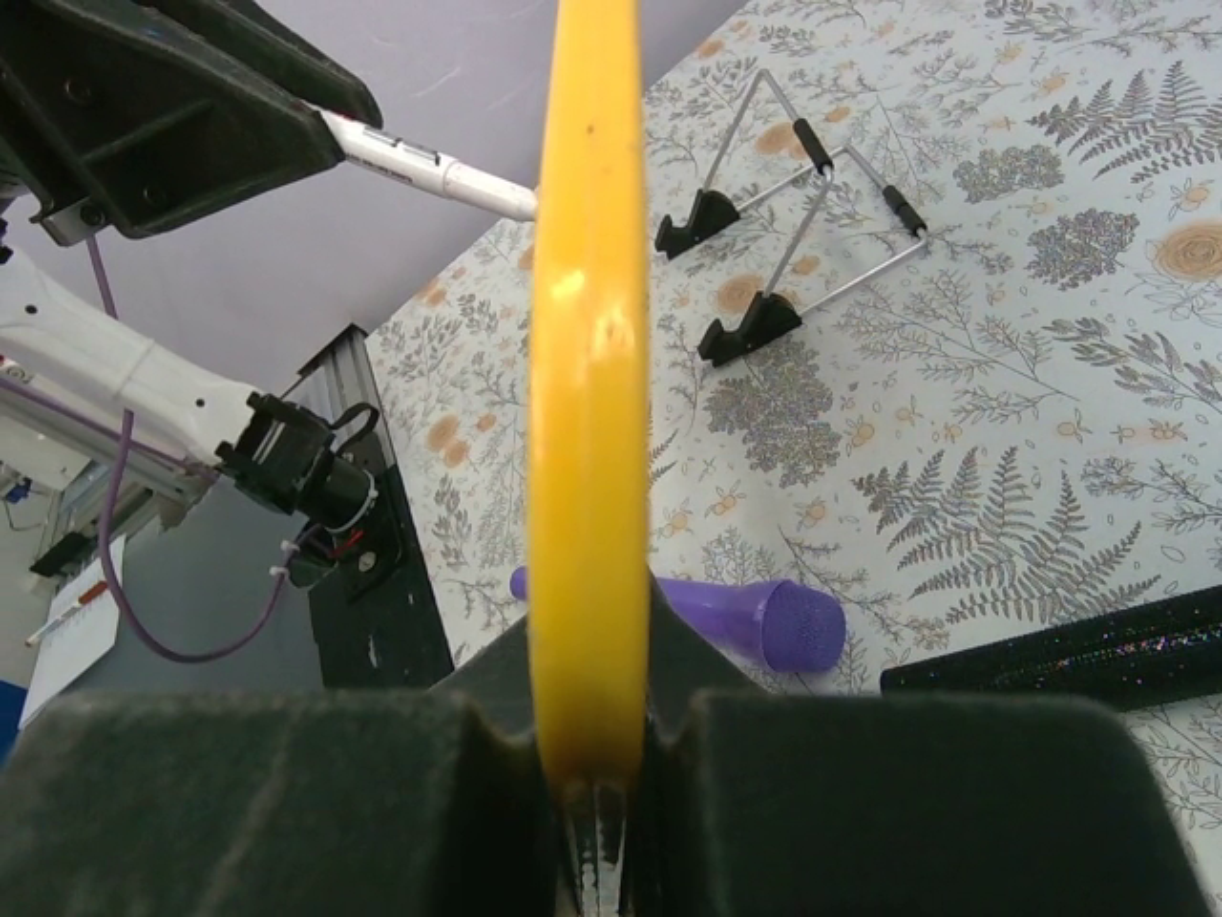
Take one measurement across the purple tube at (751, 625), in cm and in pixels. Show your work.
Real size ~ 3.9 cm
Endpoints: (751, 657), (752, 583)
Size in the image = sqrt((752 - 751)**2 + (657 - 583)**2) = 74 px
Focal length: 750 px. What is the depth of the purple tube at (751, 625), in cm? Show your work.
Distance = focal length * real size / size in the image = 750 * 3.9 / 74 = 39.5 cm
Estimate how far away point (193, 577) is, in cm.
82.7
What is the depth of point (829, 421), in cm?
48.1
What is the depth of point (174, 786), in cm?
3.2
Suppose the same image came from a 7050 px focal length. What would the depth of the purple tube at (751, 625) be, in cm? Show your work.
Distance = focal length * real size / size in the image = 7050 * 3.9 / 74 = 371.6 cm
